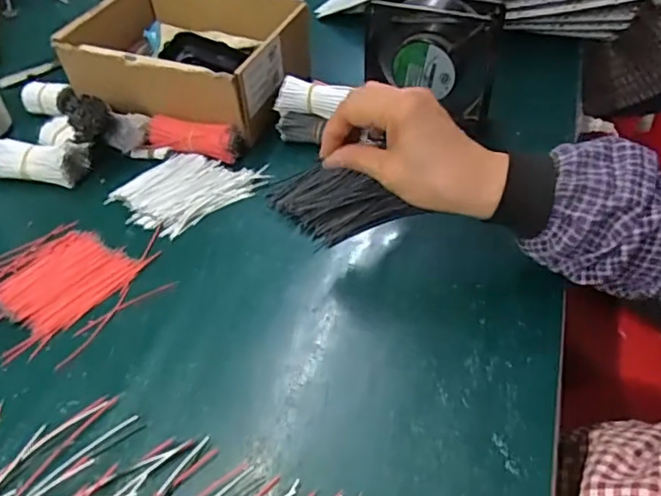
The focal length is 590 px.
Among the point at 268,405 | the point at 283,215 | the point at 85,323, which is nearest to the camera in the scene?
the point at 268,405

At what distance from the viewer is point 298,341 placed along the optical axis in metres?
0.411

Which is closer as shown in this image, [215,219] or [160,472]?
[160,472]

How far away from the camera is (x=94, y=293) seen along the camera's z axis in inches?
17.78

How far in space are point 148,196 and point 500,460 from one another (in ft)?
1.187

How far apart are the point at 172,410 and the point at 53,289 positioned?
6.11 inches

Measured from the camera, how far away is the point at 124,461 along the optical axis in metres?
0.354

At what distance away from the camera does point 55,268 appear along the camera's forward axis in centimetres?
46.7

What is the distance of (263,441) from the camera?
1.180ft

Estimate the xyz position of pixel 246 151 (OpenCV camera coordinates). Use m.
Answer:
(-0.082, -0.094, 0.570)

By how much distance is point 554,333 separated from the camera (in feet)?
1.328

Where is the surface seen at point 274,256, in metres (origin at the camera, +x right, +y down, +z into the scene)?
(-0.046, 0.007, 0.479)

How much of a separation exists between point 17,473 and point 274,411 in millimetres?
156

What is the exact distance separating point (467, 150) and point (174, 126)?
30.9cm

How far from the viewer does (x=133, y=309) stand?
44.0 centimetres

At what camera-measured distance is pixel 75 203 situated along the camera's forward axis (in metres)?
0.544

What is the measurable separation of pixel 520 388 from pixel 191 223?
0.299 metres

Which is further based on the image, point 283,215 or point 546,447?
point 283,215

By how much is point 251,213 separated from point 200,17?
323mm

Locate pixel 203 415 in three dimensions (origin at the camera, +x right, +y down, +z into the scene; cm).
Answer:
(-8.1, 10.7, 37.3)

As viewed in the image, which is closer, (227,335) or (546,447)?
(546,447)

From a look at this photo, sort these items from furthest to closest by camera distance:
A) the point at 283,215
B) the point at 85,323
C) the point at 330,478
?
the point at 283,215
the point at 85,323
the point at 330,478

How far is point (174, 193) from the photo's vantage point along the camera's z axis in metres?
0.524
